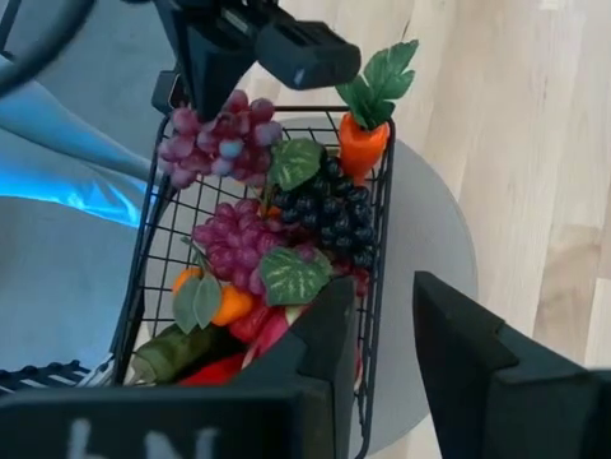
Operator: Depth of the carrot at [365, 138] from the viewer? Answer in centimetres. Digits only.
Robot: 32.7
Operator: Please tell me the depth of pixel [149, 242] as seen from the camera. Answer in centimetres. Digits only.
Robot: 50.6
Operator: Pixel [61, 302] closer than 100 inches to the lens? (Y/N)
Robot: Y
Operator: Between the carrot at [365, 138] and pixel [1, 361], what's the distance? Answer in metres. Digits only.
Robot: 1.504
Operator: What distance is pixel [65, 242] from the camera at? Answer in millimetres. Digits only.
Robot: 1392
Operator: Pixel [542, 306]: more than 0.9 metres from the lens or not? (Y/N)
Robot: N
